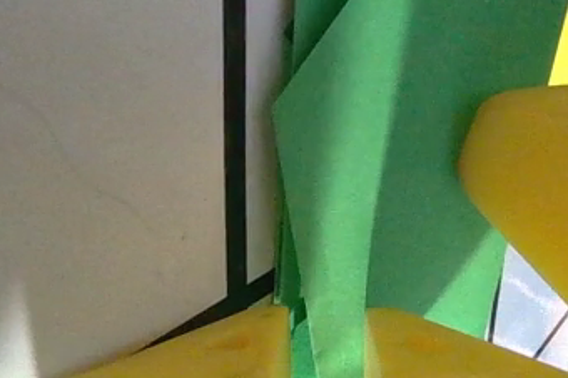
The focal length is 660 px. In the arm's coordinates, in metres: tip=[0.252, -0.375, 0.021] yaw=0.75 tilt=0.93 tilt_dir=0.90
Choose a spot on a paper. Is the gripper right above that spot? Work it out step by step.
Paper: pixel (451, 27)
Going straight down, the gripper lands at: (302, 327)
Gap right in the image ≈ 0.023 m
Gap up in the image ≈ 0.041 m
Image right, in the arm's axes = (cos(yaw), sin(yaw)) = (cos(0.75), sin(0.75)) = (0.732, 0.682)
Image up, in the arm's axes = (-sin(yaw), cos(yaw)) = (-0.682, 0.732)
Move = gap right × image right + gap up × image up = 0.023 × (0.732, 0.682) + 0.041 × (-0.682, 0.732) = (-0.011, 0.046) m
Target = tip + move = (0.252, -0.375) + (-0.011, 0.046) = (0.241, -0.329) m
Length of the move = √((-0.011)² + 0.046²) = 0.047 m
Lined up (within 0.02 m)? 0.047 ≥ 0.02, so no
